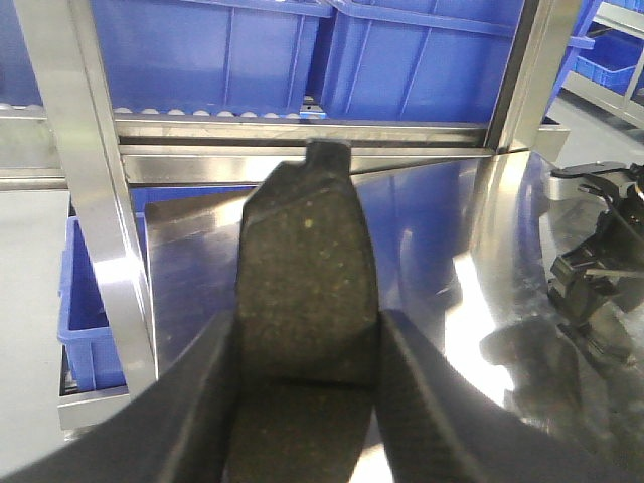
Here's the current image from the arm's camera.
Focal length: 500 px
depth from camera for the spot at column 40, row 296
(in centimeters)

167.0

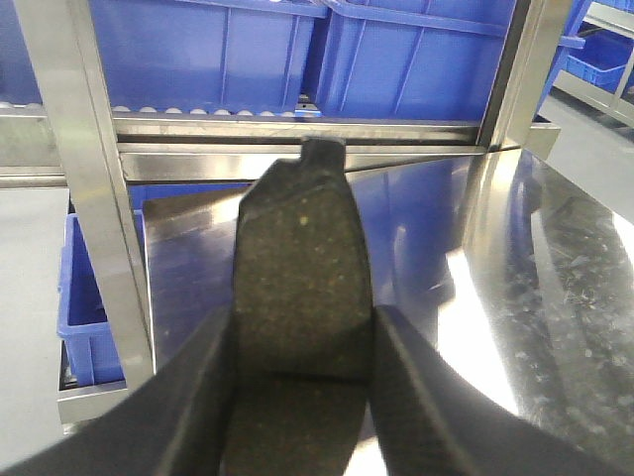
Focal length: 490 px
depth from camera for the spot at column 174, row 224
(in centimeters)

60.2

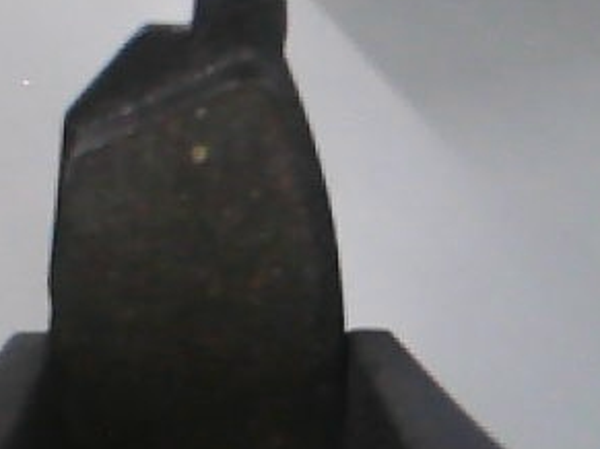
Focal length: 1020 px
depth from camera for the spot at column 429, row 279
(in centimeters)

169.8

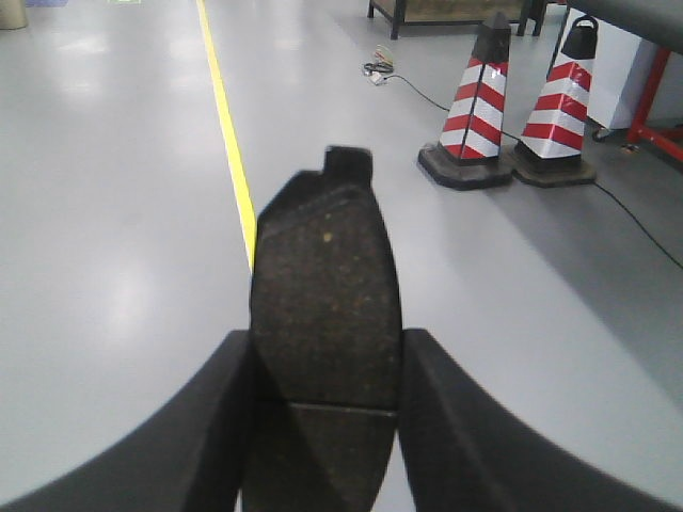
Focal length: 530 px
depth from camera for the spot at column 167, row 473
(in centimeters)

7.5

